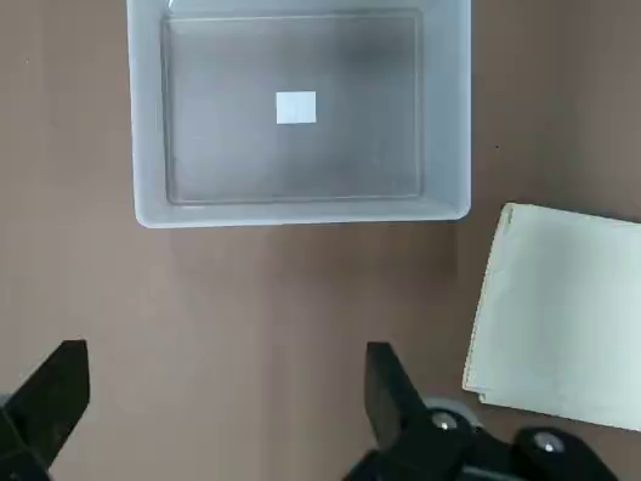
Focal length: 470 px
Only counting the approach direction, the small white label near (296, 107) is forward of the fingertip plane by 16.1 in.
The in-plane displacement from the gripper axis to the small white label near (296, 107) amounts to 2.0 in to the right and 4.1 in up.
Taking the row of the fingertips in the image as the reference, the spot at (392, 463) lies below it.
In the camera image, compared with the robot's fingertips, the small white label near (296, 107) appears higher.
